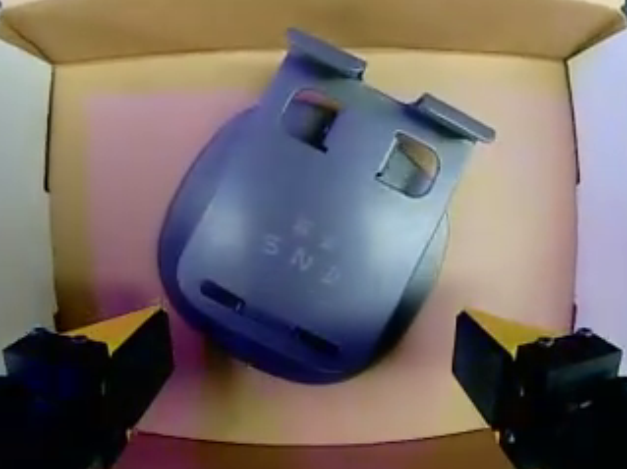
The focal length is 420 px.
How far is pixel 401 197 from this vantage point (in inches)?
4.00

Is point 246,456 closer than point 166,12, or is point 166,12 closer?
point 166,12

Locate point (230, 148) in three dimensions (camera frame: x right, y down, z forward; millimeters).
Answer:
(-22, -22, 105)

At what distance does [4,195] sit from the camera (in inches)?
4.12

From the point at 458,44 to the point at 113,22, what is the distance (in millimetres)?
105

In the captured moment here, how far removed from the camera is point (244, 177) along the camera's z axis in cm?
10.1

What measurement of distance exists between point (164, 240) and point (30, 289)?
0.054m

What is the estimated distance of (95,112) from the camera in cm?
11.9

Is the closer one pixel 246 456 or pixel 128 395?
pixel 128 395

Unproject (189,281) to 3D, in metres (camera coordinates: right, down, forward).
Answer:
(-0.032, 0.013, 0.105)

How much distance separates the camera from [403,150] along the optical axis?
10.6cm

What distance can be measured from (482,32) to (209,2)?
0.261 feet

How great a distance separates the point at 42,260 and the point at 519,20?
0.171 meters

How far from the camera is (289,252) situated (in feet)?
0.339

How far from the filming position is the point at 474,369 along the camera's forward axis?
0.092 meters

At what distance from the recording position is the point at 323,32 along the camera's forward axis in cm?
10.9

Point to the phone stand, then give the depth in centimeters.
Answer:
(311, 246), 10.3 centimeters

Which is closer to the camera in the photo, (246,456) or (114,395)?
(114,395)
